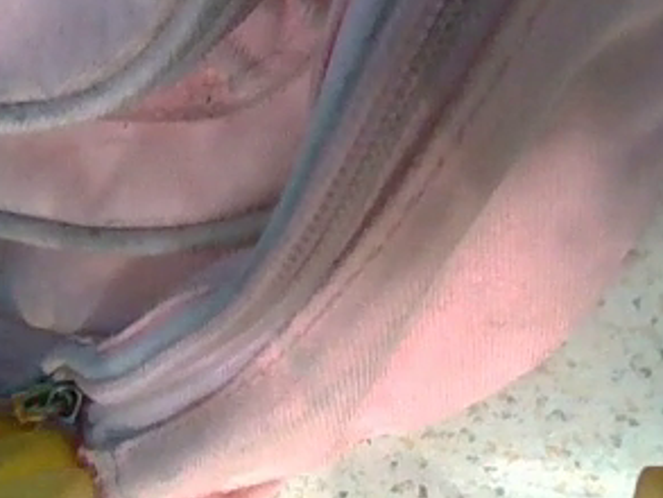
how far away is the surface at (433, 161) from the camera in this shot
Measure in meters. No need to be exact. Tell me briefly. Its depth is about 0.11m.
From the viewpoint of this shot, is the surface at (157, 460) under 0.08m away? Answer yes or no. no
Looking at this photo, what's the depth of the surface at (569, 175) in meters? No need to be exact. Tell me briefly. Maybe 0.13m.
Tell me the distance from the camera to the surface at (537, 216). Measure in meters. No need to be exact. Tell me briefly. 0.13m, roughly.
